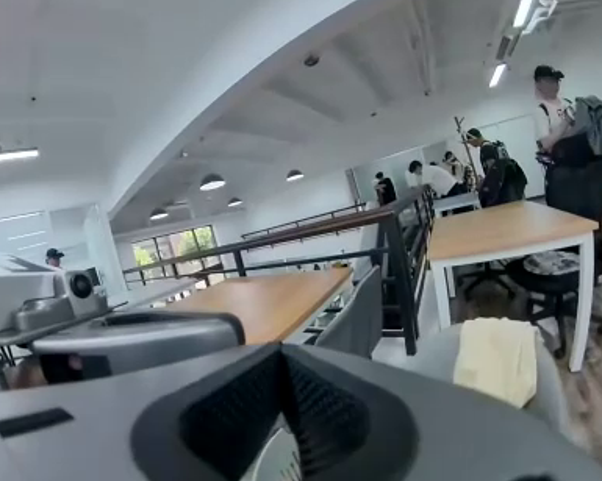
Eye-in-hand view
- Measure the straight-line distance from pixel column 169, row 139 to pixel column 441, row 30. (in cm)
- 423.1 centimeters.
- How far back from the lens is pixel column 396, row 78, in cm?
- 412.1 centimeters.
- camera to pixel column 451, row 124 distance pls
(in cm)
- 474.5 centimeters.
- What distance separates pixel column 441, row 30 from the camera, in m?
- 2.613 meters.
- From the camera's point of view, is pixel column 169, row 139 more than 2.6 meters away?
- Nope.
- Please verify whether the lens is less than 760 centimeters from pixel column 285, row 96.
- Yep.
